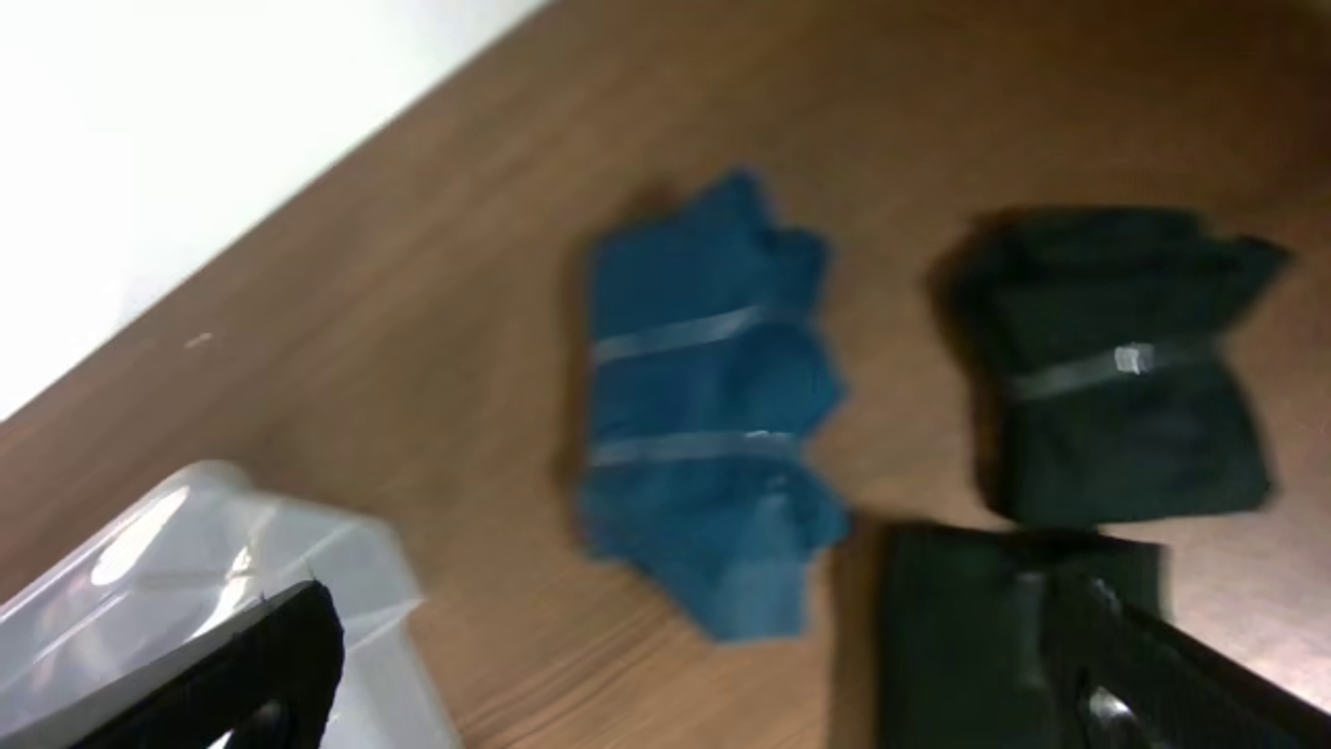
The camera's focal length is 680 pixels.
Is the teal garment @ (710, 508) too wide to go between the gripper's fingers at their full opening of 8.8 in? No
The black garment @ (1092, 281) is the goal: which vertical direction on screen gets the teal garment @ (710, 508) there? Up
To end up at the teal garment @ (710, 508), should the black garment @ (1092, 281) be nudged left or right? Left
